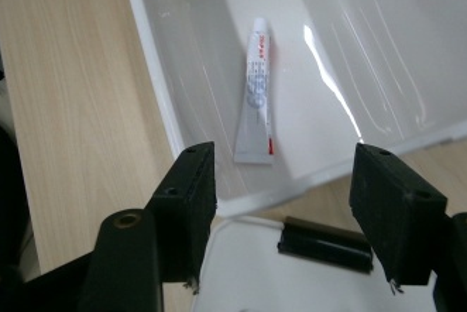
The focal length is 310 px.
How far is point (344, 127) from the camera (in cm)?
27.5
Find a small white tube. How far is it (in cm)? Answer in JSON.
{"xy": [257, 93], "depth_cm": 27.5}
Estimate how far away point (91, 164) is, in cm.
28.8
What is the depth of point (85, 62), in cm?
31.5
